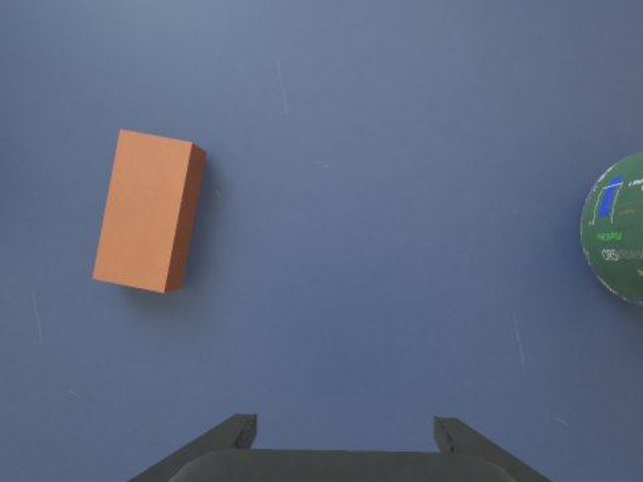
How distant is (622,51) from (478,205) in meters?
0.099

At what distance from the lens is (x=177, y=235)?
0.202m

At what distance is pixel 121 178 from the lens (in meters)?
0.202

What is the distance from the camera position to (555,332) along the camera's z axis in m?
0.202

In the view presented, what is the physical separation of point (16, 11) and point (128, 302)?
0.513 feet

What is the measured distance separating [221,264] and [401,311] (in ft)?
0.299

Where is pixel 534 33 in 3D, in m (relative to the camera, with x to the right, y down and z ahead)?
(0.102, -0.099, 0.207)

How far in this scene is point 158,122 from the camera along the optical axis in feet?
0.726

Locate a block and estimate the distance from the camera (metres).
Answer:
[149, 211], 0.201 metres

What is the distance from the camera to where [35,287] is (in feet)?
0.736

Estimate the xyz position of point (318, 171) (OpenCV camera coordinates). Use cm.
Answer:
(-0.1, -3.3, 21.4)

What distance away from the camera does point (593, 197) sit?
0.632ft

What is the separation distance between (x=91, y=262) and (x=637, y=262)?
0.243 m

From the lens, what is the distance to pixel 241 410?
0.214 m

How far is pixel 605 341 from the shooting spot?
0.200 m
